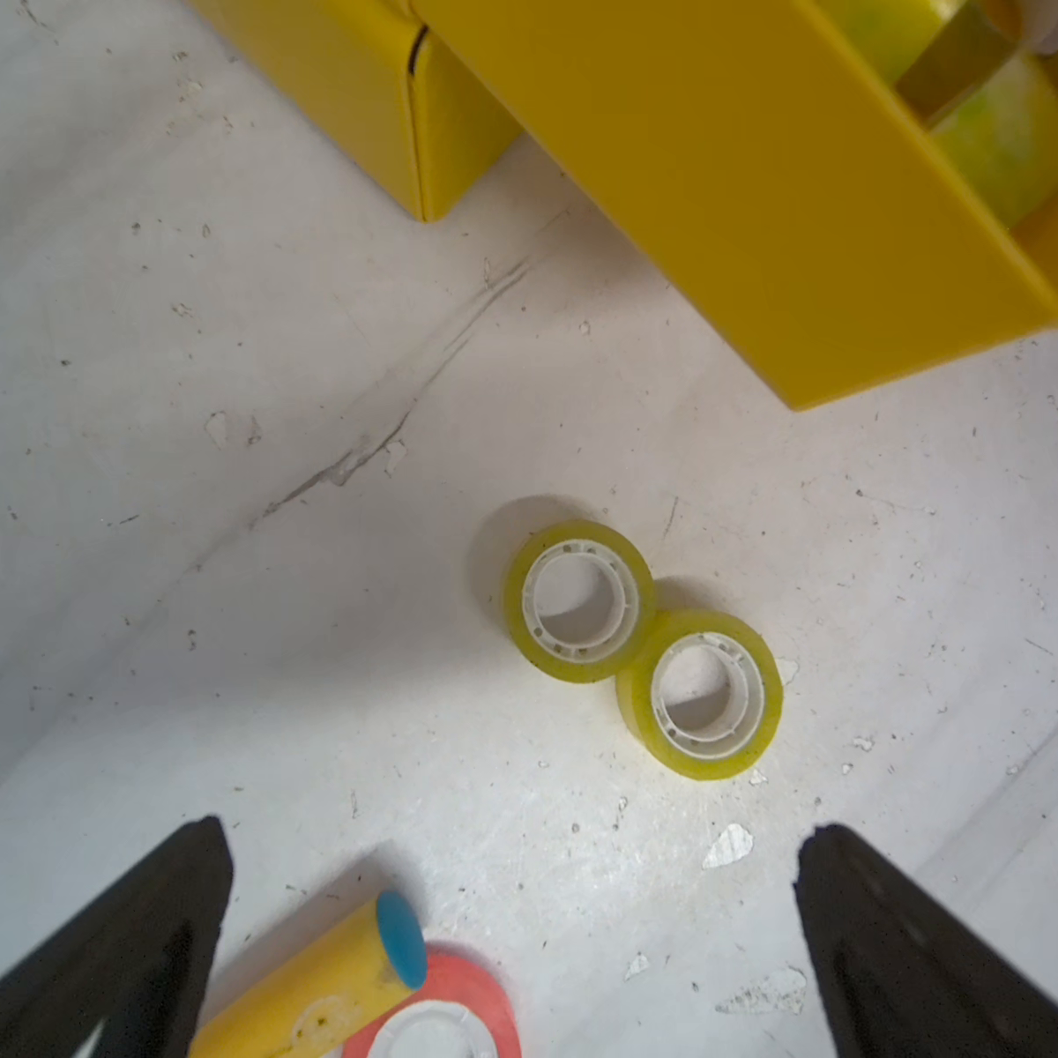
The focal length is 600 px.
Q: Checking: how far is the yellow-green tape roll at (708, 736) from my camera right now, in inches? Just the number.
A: 7.4
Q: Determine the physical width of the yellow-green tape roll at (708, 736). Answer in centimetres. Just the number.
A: 4.7
